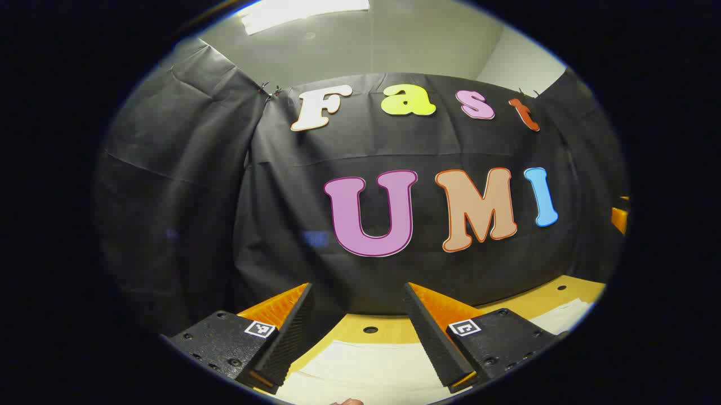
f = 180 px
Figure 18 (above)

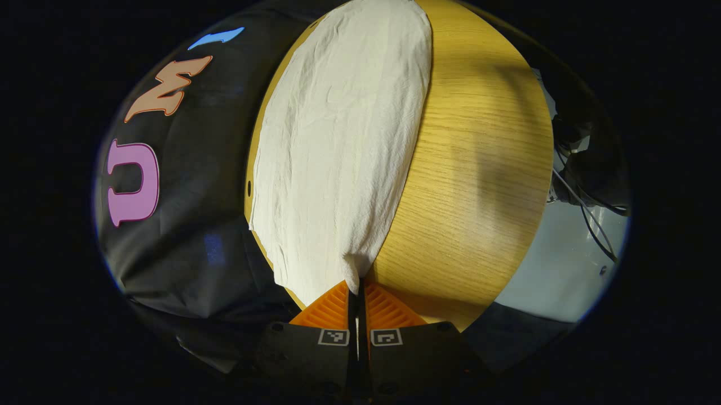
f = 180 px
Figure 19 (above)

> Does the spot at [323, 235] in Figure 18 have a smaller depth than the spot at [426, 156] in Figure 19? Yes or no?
No
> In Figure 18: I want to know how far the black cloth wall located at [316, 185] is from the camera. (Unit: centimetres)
62.4 centimetres
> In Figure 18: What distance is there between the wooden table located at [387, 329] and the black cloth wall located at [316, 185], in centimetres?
65.2 centimetres
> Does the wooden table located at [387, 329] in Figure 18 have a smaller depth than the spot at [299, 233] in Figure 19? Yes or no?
No
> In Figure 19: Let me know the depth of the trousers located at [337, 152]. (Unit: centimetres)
13.5 centimetres
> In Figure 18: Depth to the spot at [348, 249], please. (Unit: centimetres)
59.5 centimetres
